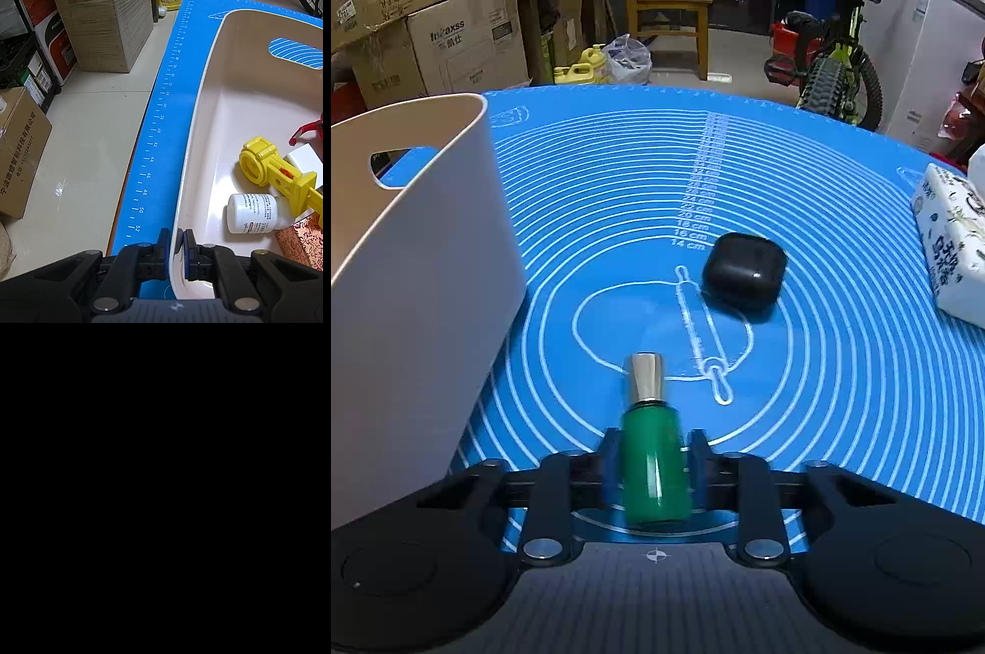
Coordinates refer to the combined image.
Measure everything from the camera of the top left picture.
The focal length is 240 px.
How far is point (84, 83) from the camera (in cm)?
91.8
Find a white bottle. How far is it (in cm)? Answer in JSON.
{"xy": [253, 212], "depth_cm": 19.7}
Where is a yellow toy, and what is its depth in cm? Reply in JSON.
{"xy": [280, 176], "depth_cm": 19.2}
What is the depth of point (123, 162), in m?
0.759
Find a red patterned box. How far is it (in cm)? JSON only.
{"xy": [310, 246], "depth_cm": 16.8}
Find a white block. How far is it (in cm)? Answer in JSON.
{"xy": [307, 161], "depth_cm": 20.9}
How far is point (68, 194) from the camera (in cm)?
71.3
